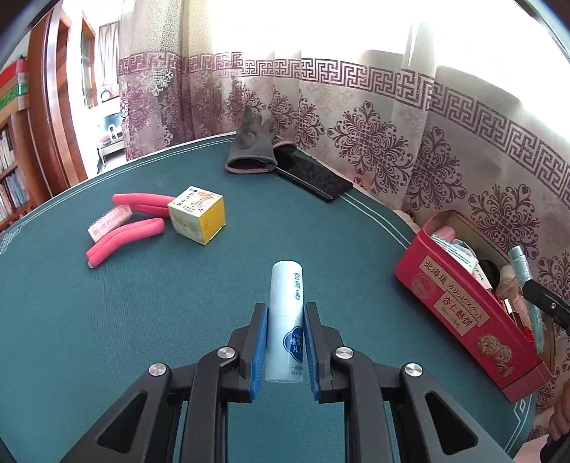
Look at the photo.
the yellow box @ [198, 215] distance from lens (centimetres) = 22.7
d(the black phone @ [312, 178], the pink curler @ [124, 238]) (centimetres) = 29.9
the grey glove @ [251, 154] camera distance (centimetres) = 38.1
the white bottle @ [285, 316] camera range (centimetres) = 10.7
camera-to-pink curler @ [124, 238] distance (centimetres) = 22.4
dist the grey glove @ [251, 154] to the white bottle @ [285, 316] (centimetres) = 33.2
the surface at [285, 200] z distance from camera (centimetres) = 33.3
